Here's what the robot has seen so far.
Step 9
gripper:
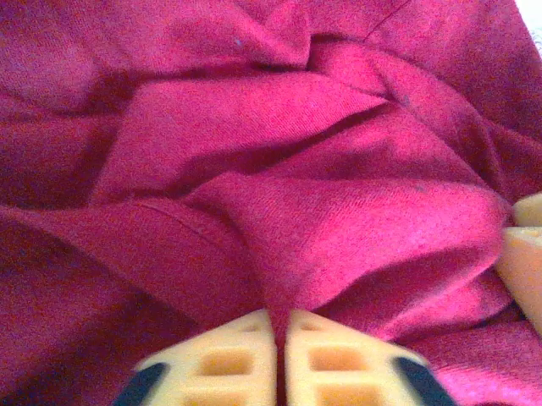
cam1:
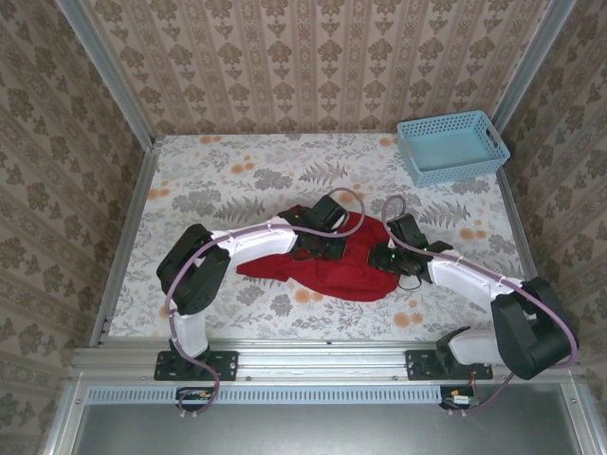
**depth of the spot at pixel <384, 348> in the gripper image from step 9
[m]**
0.068 m

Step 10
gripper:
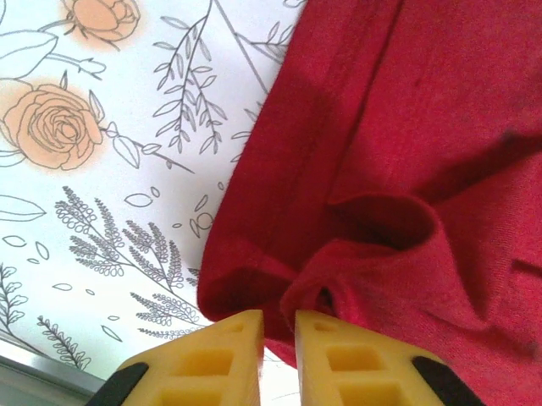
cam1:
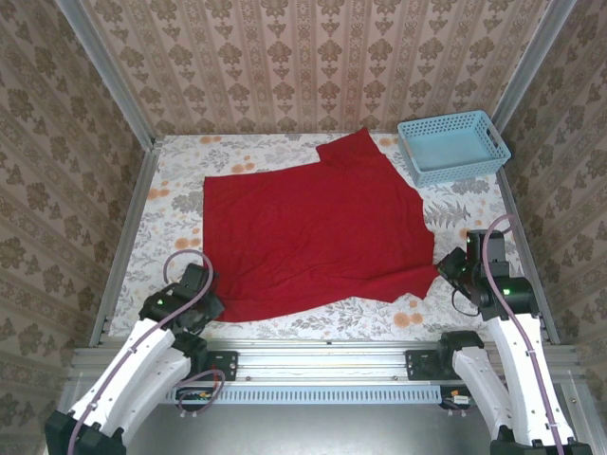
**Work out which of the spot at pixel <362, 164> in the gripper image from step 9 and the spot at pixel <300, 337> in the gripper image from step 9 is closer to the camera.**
the spot at pixel <300, 337> in the gripper image from step 9

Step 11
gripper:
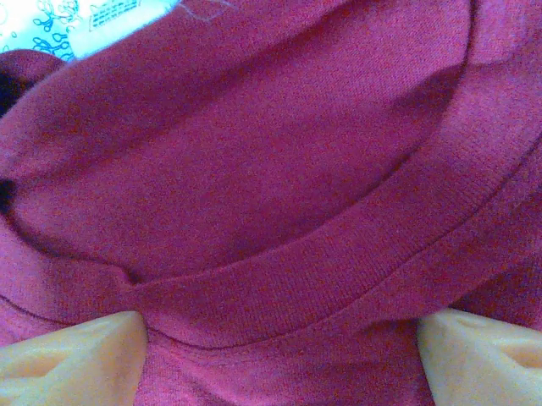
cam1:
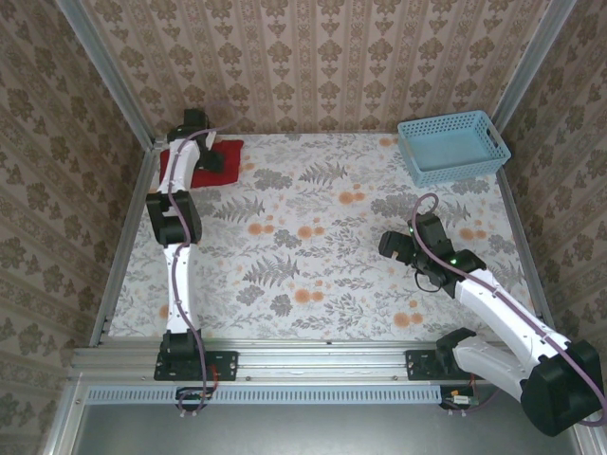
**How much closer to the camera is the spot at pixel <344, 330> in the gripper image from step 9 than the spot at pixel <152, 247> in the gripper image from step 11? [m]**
0.034 m

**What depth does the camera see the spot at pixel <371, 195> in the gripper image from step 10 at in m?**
0.122 m

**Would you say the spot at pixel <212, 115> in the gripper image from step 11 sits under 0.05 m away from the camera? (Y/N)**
N

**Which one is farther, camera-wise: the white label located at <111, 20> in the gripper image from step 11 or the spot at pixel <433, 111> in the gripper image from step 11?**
the white label located at <111, 20> in the gripper image from step 11

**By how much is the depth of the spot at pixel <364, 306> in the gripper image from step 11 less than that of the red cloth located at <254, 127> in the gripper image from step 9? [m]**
0.021 m

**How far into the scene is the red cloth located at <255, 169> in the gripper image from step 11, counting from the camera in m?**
0.104 m

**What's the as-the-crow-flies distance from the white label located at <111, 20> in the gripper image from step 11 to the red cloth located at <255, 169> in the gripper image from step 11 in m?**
0.084 m

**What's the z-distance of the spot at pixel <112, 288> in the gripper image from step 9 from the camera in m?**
0.100 m

